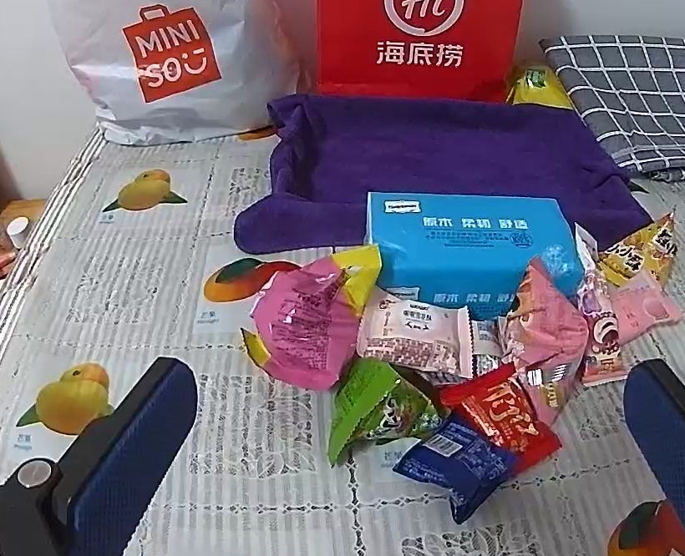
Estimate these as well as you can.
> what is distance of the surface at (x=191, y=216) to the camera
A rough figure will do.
I'd say 46 centimeters.
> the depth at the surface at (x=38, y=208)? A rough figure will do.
75 centimeters from the camera.
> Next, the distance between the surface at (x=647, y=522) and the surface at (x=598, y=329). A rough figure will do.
Somewhere around 14 centimeters.
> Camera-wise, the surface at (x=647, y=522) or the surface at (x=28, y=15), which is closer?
That would be the surface at (x=647, y=522).
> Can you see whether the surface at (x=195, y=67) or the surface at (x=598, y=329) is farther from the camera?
The surface at (x=195, y=67), by depth.
